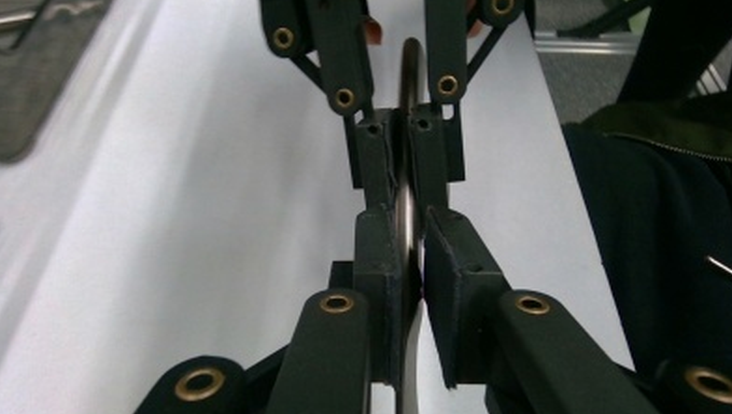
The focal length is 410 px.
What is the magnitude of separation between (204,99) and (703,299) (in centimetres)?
30.4

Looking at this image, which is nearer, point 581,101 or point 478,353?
point 478,353

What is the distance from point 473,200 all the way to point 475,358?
114 millimetres

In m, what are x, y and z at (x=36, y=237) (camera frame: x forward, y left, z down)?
(0.175, 0.141, 0.013)

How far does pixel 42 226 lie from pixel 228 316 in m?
0.096

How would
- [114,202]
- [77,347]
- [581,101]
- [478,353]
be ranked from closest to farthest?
[478,353]
[77,347]
[114,202]
[581,101]

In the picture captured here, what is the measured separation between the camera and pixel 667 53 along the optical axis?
36.9cm

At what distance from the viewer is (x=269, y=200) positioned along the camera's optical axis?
18.4 centimetres

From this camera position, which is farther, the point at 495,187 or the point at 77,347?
the point at 495,187

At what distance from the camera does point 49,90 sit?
0.209 meters

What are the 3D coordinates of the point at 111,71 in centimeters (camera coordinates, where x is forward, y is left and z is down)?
(22.6, 14.0, -7.4)

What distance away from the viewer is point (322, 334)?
61mm

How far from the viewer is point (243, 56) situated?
232 mm

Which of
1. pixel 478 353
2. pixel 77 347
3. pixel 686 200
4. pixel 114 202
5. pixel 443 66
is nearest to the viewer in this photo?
pixel 478 353

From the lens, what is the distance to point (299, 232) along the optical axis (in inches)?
6.91

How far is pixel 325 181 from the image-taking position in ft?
0.619

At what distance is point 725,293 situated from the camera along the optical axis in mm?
228

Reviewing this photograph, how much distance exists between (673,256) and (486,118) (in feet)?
0.524

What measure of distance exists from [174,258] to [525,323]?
0.150 metres

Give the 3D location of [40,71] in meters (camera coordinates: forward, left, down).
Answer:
(0.204, 0.161, -0.067)

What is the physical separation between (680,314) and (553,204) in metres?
0.132

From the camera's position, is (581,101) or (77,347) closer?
(77,347)

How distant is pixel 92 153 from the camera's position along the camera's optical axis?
198 millimetres
